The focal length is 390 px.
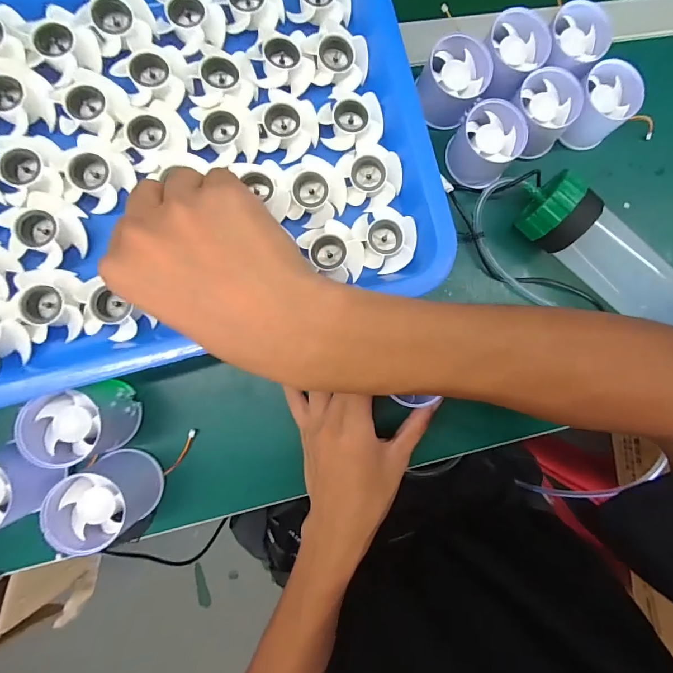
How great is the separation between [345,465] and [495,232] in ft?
0.809

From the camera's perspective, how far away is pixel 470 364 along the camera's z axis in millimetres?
182

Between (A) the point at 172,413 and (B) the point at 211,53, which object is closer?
(B) the point at 211,53

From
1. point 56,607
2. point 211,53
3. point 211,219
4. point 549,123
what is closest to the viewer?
point 211,219

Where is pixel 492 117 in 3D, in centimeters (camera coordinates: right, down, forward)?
(13.0, -18.0, 29.7)

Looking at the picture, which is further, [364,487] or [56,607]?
[56,607]

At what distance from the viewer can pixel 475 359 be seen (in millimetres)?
181

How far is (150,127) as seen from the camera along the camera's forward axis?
0.862 feet

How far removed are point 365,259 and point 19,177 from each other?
0.218 metres

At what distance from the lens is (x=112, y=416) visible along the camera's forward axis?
301 mm

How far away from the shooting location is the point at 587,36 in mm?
296

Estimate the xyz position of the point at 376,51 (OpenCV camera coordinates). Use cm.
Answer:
(2.9, -19.7, 25.6)

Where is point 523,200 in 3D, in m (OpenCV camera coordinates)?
(0.174, -0.126, 0.334)

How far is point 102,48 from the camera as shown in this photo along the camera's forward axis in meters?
0.265

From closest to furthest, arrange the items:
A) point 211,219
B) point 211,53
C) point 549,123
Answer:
point 211,219
point 211,53
point 549,123

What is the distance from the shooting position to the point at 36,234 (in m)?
0.265

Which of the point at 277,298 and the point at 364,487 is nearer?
the point at 277,298

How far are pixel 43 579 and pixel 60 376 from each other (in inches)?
24.64

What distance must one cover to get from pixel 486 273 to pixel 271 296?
0.233 meters

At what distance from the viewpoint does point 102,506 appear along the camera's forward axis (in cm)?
29.7

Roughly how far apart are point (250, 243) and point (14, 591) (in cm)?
75.8

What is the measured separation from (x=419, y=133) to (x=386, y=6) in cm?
8.7

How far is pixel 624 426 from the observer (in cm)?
18.5
